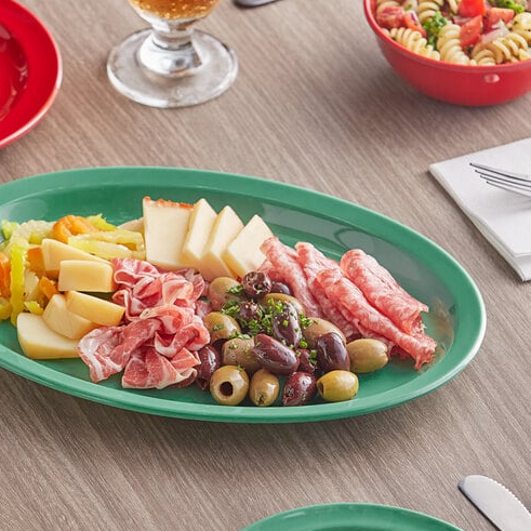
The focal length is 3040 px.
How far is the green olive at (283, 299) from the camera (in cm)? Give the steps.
Edges: (260, 301), (305, 312)
Physical span ≈ 2.6 cm
Apparent span = √((305 - 260)² + (312 - 301)²) = 46 px
Depth = focal length × physical span / apparent span = 3040 × 2.6 / 46 = 171.8 cm
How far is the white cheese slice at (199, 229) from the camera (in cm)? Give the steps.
Edges: (207, 201), (187, 263)
Physical span ≈ 3.9 cm
Apparent span = √((207 - 187)² + (263 - 201)²) = 65 px
Depth = focal length × physical span / apparent span = 3040 × 3.9 / 65 = 182.4 cm
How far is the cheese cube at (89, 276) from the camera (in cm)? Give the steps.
Edges: (58, 275), (113, 277)
Physical span ≈ 3.2 cm
Apparent span = √((113 - 58)² + (277 - 275)²) = 55 px
Depth = focal length × physical span / apparent span = 3040 × 3.2 / 55 = 176.9 cm
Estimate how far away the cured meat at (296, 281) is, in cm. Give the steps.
Edges: (261, 250), (321, 311)
Physical span ≈ 5.0 cm
Apparent span = √((321 - 261)² + (311 - 250)²) = 86 px
Depth = focal length × physical span / apparent span = 3040 × 5.0 / 86 = 176.7 cm
